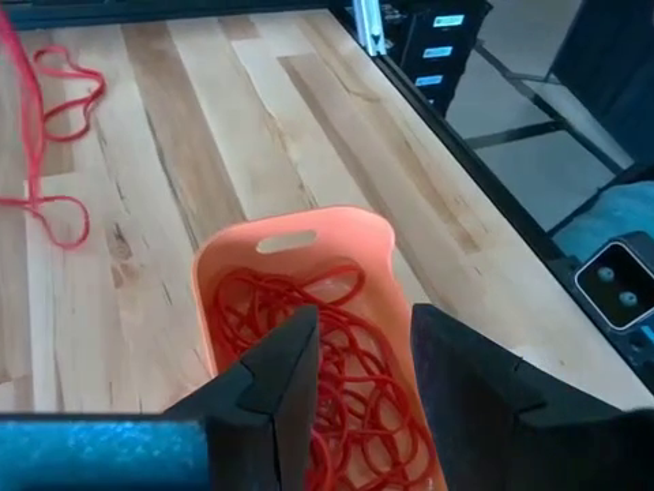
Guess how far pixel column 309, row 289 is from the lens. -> Roughly 25.9 cm from the viewpoint.
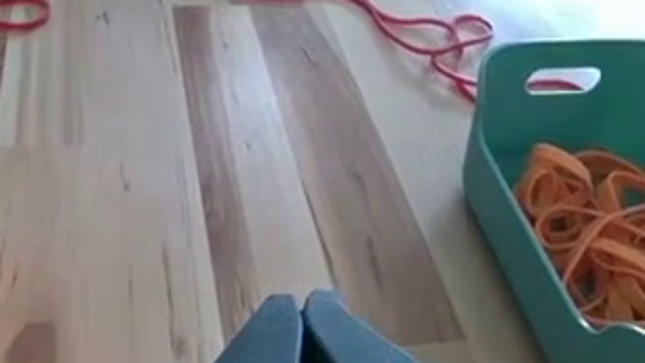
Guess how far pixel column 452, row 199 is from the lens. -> Roughly 30.5 cm from the viewpoint.
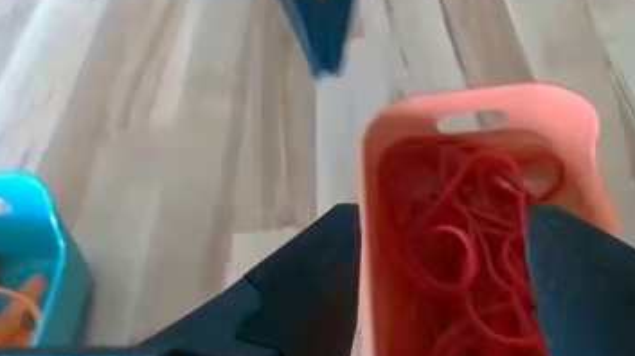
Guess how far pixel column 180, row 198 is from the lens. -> Roughly 33.0 cm from the viewpoint.
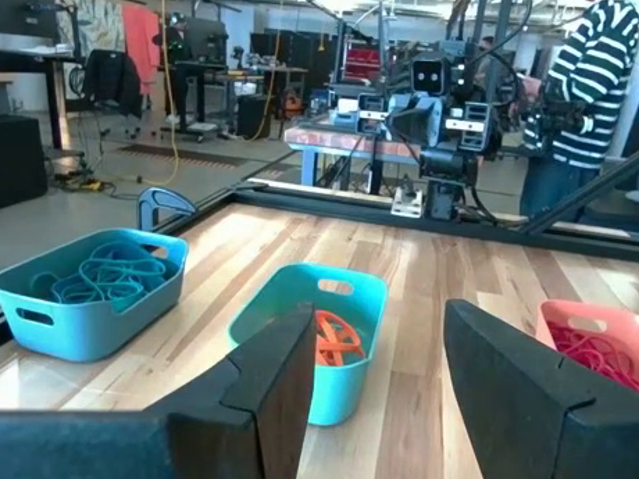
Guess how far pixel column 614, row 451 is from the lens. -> Roughly 4.8 cm from the viewpoint.
